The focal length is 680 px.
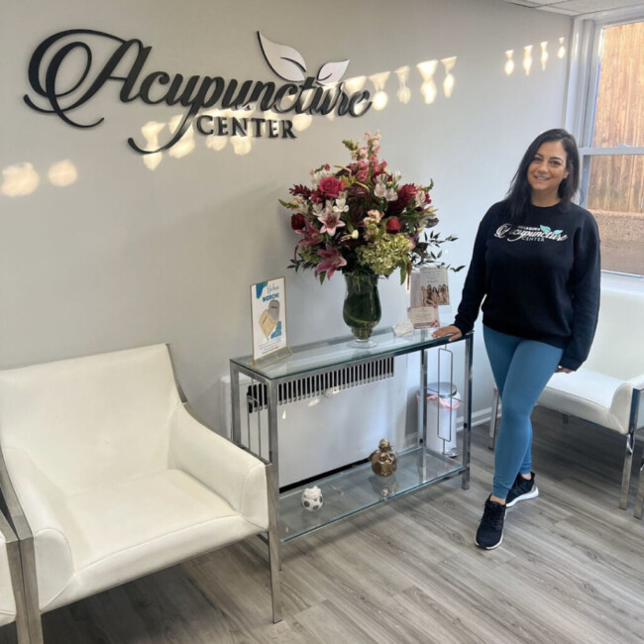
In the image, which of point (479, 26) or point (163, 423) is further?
point (479, 26)

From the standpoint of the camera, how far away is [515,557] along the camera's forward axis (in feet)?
8.59

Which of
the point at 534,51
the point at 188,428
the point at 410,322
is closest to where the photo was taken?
the point at 188,428

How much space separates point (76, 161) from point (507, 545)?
7.12ft

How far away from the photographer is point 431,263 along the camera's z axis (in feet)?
9.62

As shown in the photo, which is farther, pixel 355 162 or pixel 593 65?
pixel 593 65

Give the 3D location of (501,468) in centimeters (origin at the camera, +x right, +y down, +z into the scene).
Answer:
(73, 59, 274)

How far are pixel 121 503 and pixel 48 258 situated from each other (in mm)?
867

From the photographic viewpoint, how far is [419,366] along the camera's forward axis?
3.47 metres

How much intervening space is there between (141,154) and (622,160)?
8.92ft

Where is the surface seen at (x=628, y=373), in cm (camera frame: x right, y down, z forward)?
(154, 26, 339)

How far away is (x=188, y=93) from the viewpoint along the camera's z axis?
2.48m

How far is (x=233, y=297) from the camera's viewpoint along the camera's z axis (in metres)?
2.77

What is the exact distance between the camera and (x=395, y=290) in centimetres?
332

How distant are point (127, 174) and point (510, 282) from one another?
1504 millimetres

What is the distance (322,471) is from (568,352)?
1212 mm

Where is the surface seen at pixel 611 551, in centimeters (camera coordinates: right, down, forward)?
(114, 90, 265)

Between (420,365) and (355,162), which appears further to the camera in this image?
(420,365)

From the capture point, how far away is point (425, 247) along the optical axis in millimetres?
2781

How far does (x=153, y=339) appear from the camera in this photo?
2602mm

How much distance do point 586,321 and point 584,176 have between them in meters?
1.70

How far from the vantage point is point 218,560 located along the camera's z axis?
2.59 metres

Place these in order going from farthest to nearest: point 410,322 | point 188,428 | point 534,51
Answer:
1. point 534,51
2. point 410,322
3. point 188,428
